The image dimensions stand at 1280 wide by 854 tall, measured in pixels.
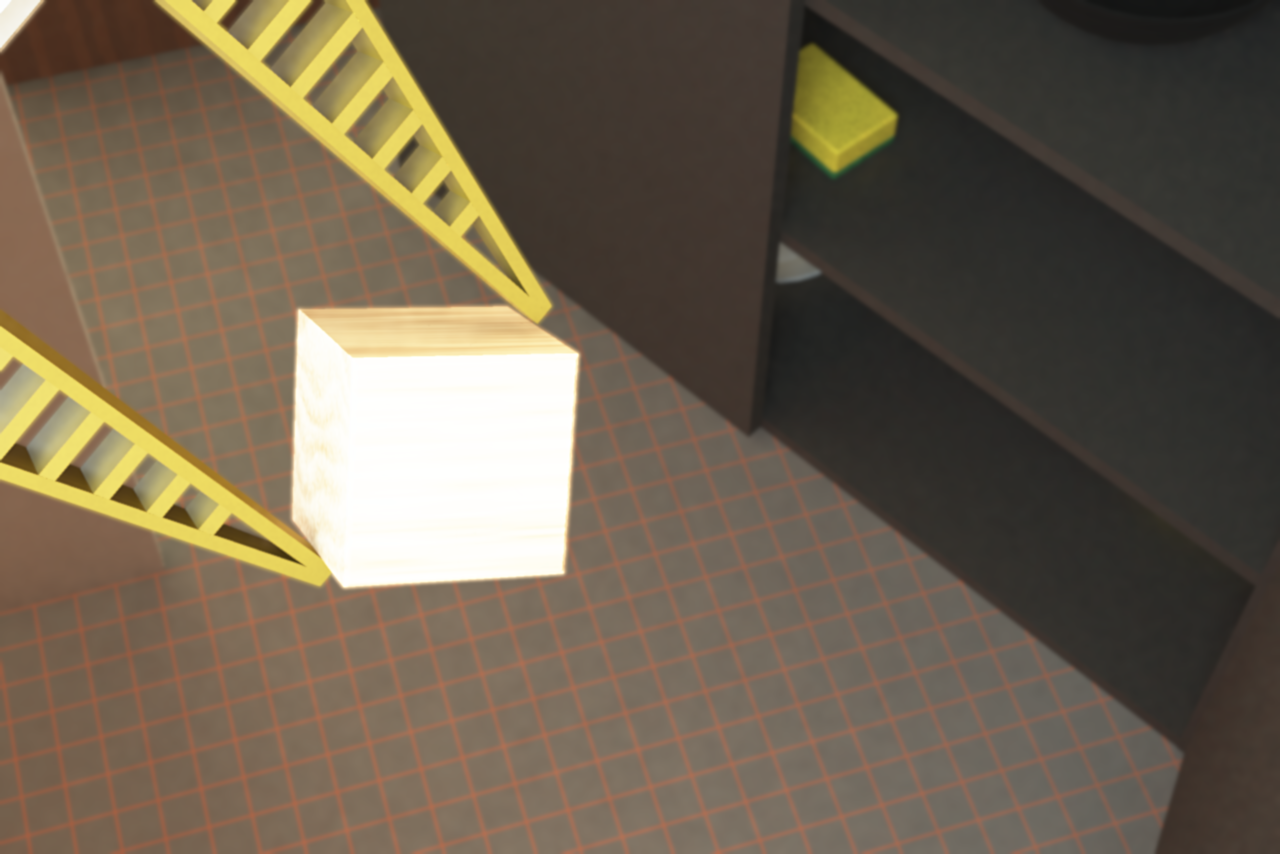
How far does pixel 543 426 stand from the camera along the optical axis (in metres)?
0.329

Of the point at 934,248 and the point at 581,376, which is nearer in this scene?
the point at 934,248

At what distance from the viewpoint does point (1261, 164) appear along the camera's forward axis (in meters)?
1.164

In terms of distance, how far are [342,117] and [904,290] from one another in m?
1.096

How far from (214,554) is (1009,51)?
68.2cm

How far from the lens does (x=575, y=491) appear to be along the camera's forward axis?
1573 mm

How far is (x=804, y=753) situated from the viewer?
1.455m

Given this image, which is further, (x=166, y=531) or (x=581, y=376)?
(x=581, y=376)

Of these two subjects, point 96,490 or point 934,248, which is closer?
point 96,490

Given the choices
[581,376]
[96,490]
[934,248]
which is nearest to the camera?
[96,490]

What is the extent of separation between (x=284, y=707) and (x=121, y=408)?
1.179 meters

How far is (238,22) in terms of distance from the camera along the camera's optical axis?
12.59 inches

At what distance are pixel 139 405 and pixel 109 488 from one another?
132.9 centimetres

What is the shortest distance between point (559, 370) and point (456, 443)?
0.76 inches

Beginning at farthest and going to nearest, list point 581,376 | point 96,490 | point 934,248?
point 581,376, point 934,248, point 96,490

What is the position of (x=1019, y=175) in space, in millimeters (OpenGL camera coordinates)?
(256, 170, -1446)

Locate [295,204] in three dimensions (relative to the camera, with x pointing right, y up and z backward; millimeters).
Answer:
(-277, 179, -1724)

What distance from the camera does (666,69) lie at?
1367mm

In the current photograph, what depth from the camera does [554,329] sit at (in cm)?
165.6

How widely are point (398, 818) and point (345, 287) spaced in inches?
17.82

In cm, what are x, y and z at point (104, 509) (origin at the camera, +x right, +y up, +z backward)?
(-7.9, -1.2, -31.7)

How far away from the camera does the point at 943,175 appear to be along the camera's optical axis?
1.445 metres

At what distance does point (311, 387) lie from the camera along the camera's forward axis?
0.339 meters
